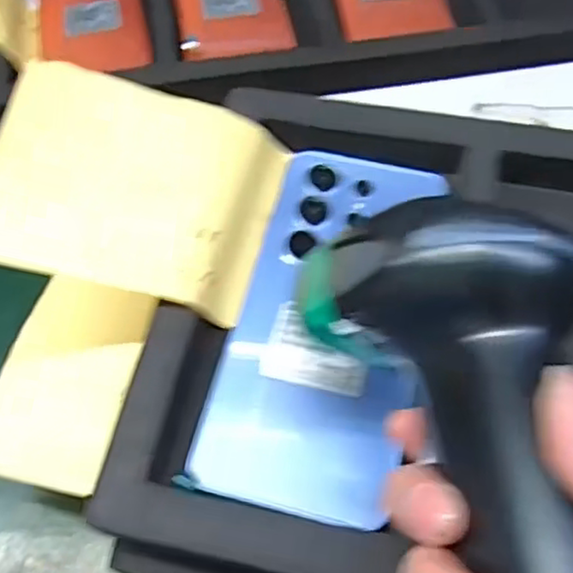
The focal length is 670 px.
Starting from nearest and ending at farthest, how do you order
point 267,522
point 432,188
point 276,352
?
point 267,522
point 276,352
point 432,188

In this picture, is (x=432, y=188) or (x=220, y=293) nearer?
(x=220, y=293)

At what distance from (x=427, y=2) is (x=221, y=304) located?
13.80 inches

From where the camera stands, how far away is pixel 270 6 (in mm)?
511

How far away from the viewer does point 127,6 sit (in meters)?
0.513

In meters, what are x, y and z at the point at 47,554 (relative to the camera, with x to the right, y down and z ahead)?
(-0.125, 0.140, 0.346)

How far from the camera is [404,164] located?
335 millimetres

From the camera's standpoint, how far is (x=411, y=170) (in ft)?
1.084

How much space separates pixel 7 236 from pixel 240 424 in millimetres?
116

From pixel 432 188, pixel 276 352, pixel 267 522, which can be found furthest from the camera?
pixel 432 188

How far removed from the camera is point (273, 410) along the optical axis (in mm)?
268

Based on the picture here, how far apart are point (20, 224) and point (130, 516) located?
119 millimetres

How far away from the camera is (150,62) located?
469 mm

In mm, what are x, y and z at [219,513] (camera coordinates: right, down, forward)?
(-25, 85, 249)

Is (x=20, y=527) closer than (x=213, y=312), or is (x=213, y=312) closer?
(x=213, y=312)

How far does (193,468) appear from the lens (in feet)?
0.837

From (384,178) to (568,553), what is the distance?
0.212 m

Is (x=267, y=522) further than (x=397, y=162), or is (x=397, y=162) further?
(x=397, y=162)

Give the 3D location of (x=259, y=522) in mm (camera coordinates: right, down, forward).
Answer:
(-10, 88, 251)

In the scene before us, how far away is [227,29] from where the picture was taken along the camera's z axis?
496 mm

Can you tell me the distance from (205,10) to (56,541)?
1.250ft

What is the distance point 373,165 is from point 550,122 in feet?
0.707

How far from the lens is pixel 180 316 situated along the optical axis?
276 mm
